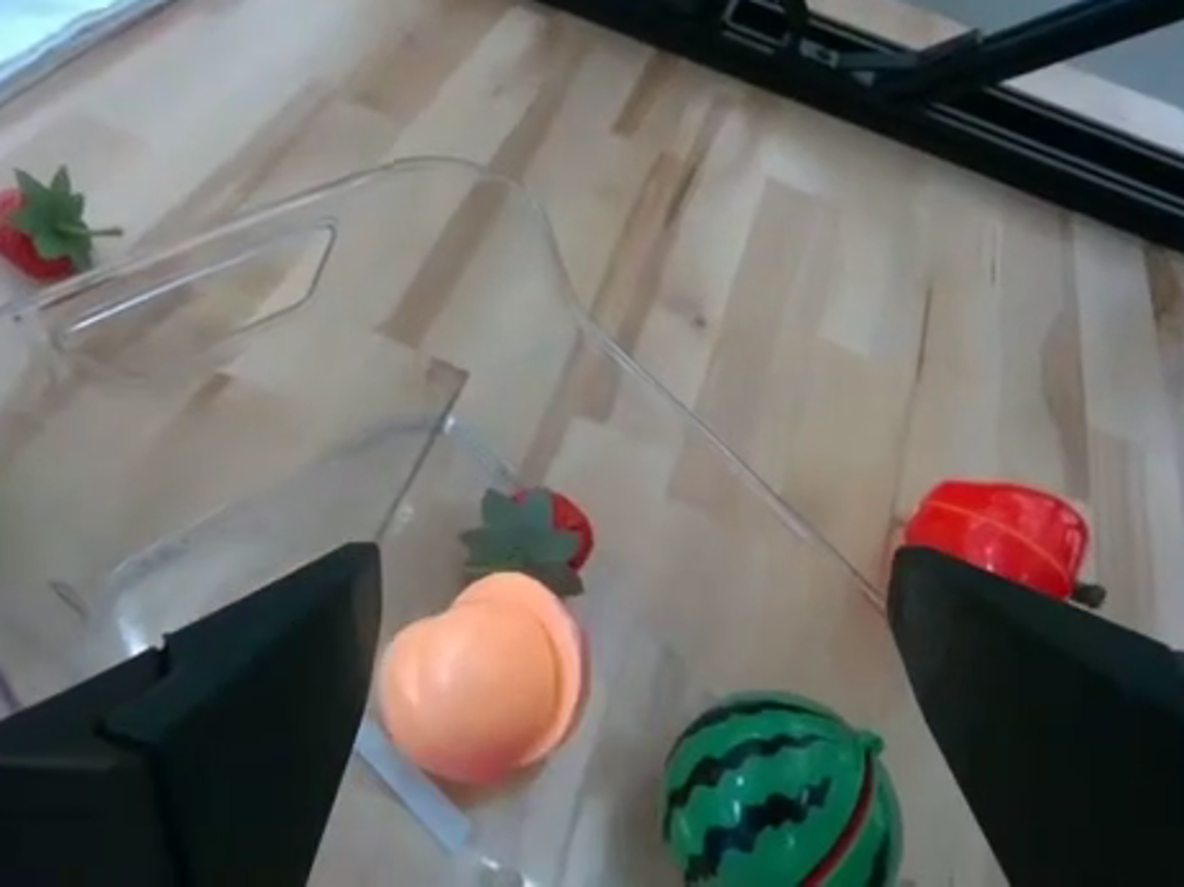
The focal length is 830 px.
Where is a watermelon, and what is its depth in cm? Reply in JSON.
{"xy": [776, 801], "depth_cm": 20.0}
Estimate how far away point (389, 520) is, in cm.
28.6
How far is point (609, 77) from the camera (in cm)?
46.5
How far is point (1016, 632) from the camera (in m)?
0.081
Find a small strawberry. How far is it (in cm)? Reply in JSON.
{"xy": [37, 233], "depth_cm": 29.3}
